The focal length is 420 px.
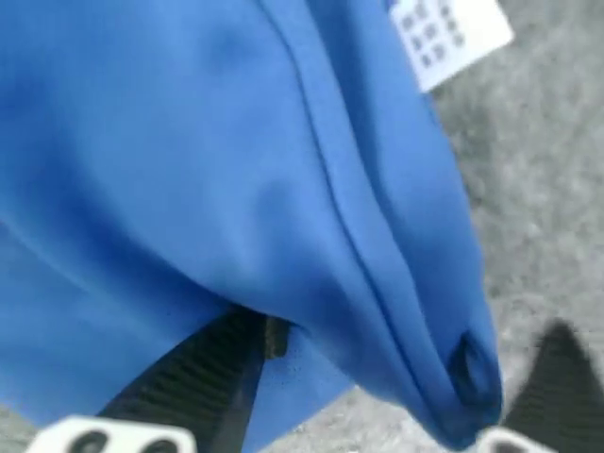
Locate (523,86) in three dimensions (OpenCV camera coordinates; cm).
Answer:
(4.0, -2.6, 8.0)

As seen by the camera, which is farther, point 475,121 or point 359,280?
point 359,280

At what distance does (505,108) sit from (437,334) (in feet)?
0.208

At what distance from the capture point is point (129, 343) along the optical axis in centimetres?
12.8

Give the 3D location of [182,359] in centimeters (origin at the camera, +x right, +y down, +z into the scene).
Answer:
(-3.1, 3.2, 10.2)

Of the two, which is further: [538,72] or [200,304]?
[200,304]

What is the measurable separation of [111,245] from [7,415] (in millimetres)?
65

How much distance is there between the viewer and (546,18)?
0.074m

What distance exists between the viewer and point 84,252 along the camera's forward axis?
0.370 ft

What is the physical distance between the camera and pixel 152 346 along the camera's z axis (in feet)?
0.422

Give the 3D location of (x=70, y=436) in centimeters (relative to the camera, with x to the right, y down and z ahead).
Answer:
(-4.1, 3.6, 7.3)

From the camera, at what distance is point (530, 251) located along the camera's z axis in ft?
0.327

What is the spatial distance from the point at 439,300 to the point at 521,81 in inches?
2.31

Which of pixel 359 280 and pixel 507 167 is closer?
pixel 507 167

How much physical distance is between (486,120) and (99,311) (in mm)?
113

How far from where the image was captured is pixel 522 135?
0.085 m

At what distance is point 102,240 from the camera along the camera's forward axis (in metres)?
0.114

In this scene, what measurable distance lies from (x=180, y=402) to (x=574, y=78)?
0.100 m

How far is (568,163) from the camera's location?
0.287 ft

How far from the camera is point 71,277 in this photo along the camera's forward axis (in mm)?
116
